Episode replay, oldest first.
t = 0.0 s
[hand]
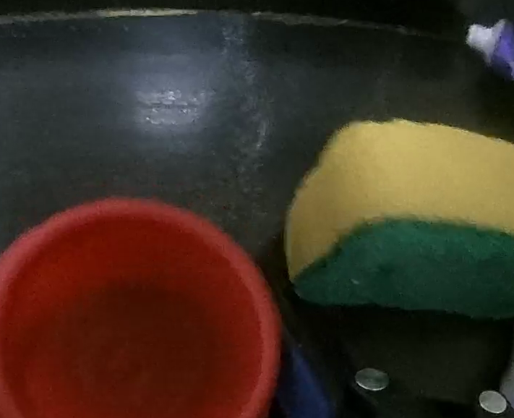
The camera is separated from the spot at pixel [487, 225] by 0.090 m.
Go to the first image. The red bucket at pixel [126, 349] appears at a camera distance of 0.095 m.
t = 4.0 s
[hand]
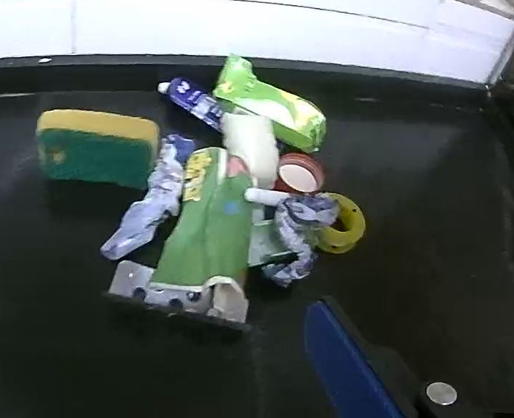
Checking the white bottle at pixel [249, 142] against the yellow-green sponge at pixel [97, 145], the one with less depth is the yellow-green sponge.
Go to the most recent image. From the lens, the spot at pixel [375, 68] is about 0.565 m away.
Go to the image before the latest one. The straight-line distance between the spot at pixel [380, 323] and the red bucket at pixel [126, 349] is 0.087 m.
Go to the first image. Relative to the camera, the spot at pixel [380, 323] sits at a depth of 0.144 m.
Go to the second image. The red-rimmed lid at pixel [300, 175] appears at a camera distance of 0.450 m.
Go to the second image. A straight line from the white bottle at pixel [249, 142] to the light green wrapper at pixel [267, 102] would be 0.061 m long.
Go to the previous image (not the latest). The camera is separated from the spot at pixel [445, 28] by 0.209 m.
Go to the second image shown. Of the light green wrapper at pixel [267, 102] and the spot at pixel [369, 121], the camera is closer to the light green wrapper at pixel [267, 102].
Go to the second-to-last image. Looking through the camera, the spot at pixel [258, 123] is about 0.164 m away.
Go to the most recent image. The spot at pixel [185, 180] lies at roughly 0.369 m from the camera.
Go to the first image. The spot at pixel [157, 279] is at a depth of 0.100 m.
